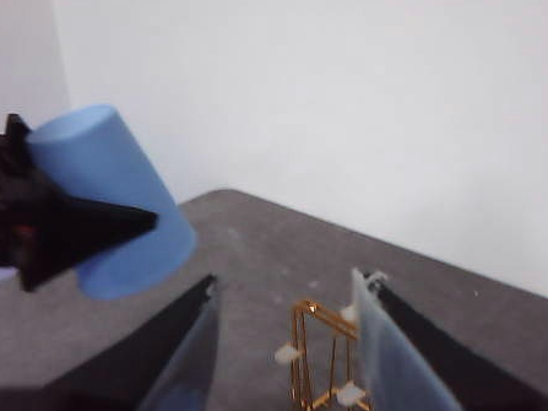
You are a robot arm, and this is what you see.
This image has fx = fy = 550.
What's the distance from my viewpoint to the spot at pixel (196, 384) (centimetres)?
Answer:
10.7 centimetres
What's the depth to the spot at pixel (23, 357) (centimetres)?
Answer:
77.7 centimetres
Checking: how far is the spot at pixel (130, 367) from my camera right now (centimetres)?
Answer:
8.7 centimetres
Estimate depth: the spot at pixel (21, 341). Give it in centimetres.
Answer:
80.6 centimetres
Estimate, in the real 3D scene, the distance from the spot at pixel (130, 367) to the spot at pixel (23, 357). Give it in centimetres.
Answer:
78.0 centimetres
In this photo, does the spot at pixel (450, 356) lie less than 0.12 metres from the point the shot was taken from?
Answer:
Yes
